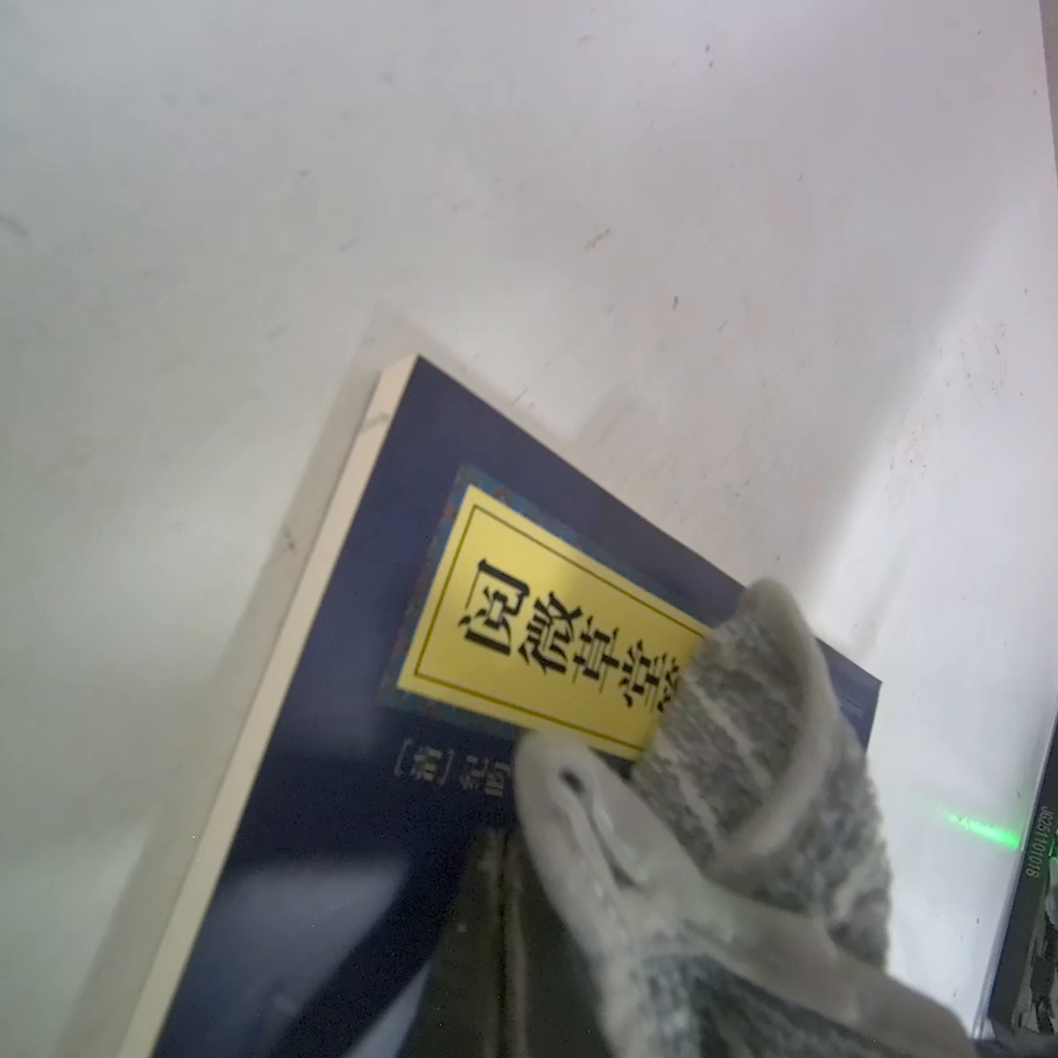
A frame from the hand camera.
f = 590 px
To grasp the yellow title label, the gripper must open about 3.0 cm.
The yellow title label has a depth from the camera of 10.4 cm.
